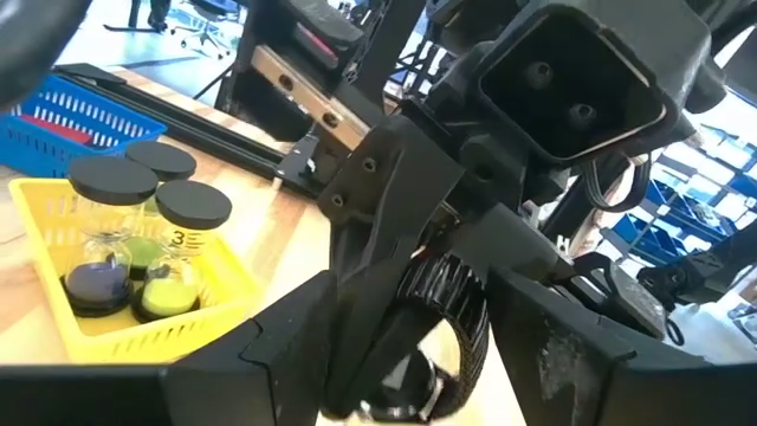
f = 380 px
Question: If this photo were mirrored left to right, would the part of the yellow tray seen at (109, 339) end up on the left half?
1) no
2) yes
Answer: 1

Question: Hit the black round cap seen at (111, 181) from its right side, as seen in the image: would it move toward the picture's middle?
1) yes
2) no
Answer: 2

